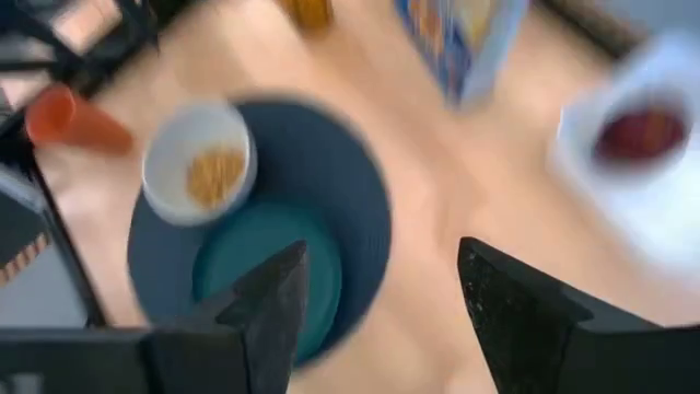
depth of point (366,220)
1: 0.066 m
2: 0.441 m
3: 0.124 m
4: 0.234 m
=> 2: 0.441 m
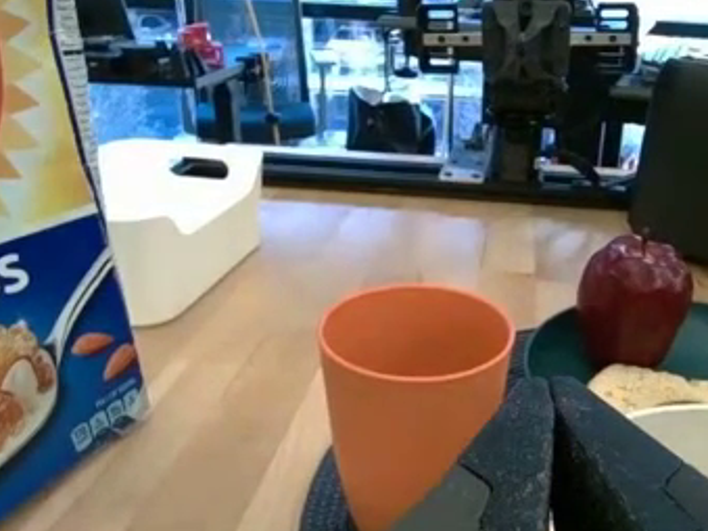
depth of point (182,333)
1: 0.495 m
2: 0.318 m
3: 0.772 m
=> 1: 0.495 m
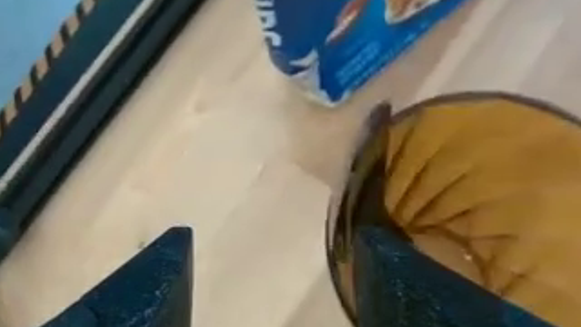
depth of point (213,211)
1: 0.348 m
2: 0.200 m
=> 1: 0.348 m
